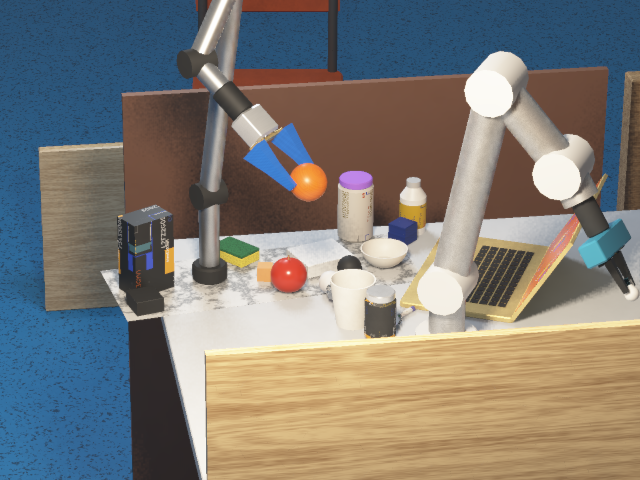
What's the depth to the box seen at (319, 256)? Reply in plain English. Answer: 17.1 ft.
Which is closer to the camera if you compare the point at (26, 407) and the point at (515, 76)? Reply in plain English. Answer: I'd say the point at (515, 76).
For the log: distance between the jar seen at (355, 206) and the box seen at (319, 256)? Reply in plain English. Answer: Straight line: 0.5 ft.
